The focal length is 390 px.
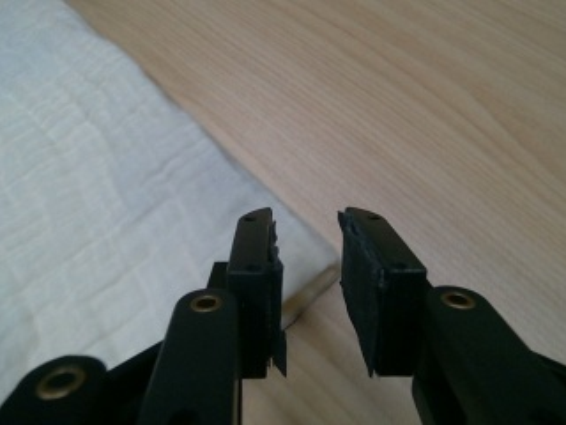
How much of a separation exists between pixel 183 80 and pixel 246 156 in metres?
0.059

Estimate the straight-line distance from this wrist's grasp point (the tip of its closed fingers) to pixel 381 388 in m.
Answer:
0.056

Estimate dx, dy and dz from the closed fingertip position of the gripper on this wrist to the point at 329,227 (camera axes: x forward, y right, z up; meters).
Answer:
(0.037, 0.011, 0.001)

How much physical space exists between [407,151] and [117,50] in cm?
15.9

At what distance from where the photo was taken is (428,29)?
0.654 ft

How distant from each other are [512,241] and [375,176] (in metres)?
0.056

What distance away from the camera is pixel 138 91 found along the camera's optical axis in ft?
0.618

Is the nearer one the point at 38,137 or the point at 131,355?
the point at 131,355

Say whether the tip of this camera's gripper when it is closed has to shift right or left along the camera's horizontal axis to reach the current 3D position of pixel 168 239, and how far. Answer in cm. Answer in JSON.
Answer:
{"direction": "left", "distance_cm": 5.1}

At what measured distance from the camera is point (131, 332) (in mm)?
133

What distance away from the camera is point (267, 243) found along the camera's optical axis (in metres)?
0.082

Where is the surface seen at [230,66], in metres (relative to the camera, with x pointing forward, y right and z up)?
(0.194, -0.026, 0.074)

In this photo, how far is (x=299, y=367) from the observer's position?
0.126 meters

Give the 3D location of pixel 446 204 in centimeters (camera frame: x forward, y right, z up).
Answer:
(15.2, 6.4, 0.3)

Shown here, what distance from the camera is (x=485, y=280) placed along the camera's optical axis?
137 millimetres

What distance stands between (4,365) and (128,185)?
0.257ft

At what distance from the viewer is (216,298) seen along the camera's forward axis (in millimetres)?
69

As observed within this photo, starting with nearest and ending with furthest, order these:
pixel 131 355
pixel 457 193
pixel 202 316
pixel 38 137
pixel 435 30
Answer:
pixel 202 316 < pixel 131 355 < pixel 457 193 < pixel 38 137 < pixel 435 30

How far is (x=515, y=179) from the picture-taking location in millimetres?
156

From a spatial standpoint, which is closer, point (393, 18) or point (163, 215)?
point (163, 215)

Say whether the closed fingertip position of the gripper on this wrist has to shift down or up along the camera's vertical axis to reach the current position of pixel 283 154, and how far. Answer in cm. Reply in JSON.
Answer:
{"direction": "up", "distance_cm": 3.1}

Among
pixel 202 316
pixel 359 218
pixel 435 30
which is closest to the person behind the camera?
pixel 202 316

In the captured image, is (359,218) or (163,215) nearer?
(359,218)

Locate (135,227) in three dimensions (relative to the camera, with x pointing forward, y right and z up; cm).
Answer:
(15.3, -5.9, -0.6)

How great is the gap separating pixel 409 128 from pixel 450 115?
2.0 cm

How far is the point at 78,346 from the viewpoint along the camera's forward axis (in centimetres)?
13.2

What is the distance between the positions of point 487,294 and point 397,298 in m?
0.083
